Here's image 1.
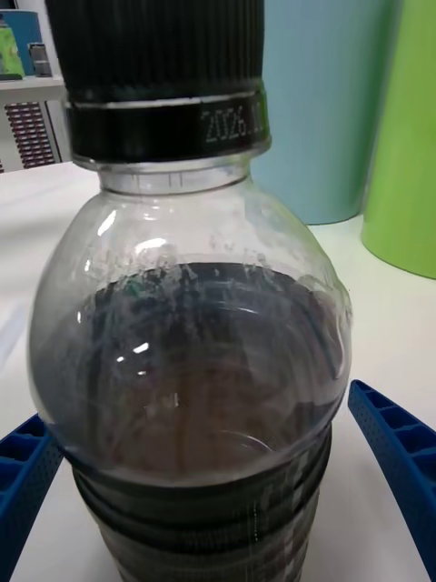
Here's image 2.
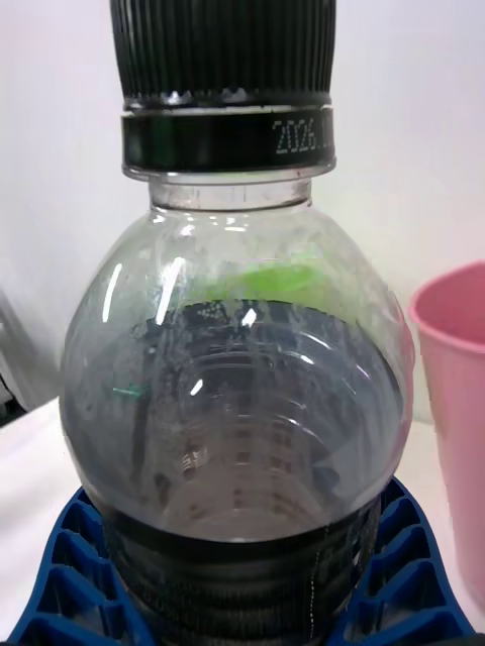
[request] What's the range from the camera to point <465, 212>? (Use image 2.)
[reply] around 35.7 cm
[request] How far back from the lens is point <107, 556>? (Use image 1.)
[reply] around 14.8 cm
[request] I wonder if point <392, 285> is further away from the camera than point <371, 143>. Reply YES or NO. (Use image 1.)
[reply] NO
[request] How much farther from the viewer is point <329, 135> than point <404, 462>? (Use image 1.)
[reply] around 26.3 cm
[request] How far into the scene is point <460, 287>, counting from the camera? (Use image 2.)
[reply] around 28.6 cm
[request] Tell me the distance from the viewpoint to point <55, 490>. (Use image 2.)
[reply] around 55.5 cm
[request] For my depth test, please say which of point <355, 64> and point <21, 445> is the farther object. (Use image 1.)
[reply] point <355, 64>
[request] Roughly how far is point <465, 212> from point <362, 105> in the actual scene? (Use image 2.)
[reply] around 14.2 cm
